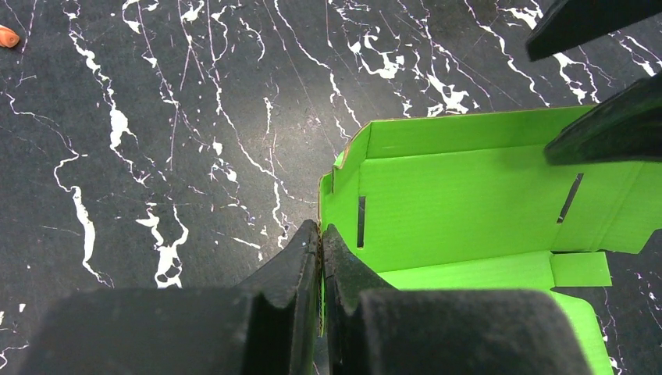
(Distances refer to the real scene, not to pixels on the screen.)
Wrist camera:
line length point x=17, y=76 to point x=180, y=115: 12 centimetres.
closest to lens, point x=99, y=102 or point x=623, y=94: Point x=623, y=94.
point x=433, y=91 depth value: 24 centimetres.
true distance point x=623, y=94 to point x=622, y=330: 17 centimetres.
